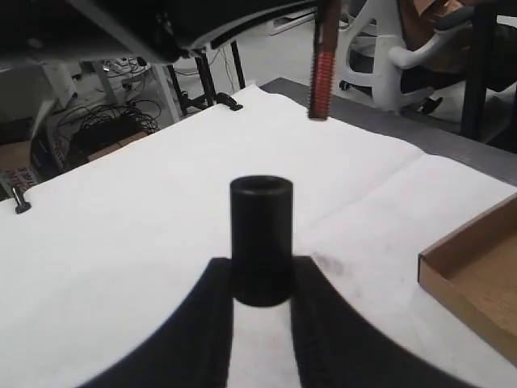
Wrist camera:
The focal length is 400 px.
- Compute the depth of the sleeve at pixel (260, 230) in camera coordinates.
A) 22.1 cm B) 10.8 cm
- B
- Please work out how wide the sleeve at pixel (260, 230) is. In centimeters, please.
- 1.7 cm
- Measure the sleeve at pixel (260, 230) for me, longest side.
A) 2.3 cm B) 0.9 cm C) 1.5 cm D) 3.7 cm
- D
